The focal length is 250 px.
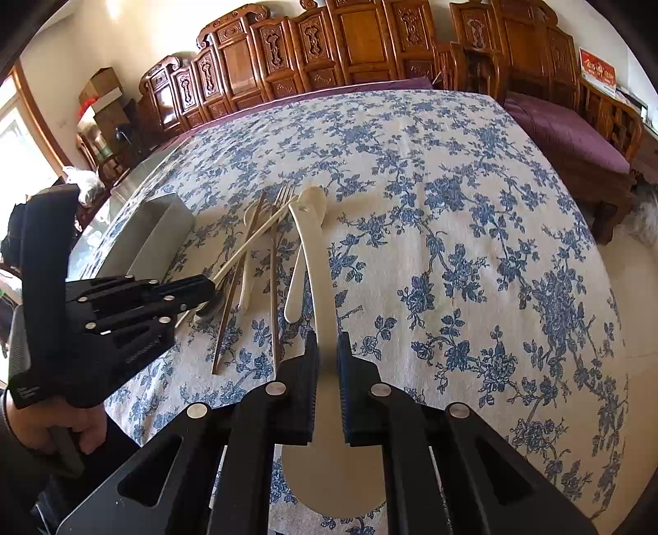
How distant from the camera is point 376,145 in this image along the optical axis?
34.3 centimetres

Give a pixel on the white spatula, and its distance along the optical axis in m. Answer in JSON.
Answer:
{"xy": [312, 246], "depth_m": 0.124}

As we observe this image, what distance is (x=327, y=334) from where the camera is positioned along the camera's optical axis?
0.375 feet

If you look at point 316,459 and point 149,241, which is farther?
point 149,241

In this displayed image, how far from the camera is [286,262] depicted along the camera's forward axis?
0.822 feet

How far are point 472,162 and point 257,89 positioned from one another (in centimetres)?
136.0

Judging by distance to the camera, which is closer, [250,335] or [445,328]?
[445,328]

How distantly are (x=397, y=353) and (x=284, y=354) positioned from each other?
0.09 metres

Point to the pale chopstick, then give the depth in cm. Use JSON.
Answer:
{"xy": [261, 230], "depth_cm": 26.7}

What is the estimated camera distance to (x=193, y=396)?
19.0cm

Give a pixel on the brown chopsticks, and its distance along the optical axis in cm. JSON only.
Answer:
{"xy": [273, 288], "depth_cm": 23.0}

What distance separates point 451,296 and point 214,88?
1716 millimetres

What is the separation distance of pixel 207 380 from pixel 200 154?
58.0 centimetres

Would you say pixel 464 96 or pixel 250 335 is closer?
pixel 250 335

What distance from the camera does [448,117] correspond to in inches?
14.54

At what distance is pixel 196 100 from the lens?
1200 mm

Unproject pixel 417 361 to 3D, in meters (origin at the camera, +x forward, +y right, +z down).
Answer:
(0.167, 0.064, 0.060)

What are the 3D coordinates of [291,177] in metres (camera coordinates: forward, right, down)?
(0.343, -0.052, -0.145)

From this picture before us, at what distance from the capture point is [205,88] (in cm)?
113.2

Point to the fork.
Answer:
[282, 197]

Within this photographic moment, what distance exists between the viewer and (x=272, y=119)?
54.4 centimetres

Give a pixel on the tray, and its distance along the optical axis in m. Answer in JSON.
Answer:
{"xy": [151, 238], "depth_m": 0.268}
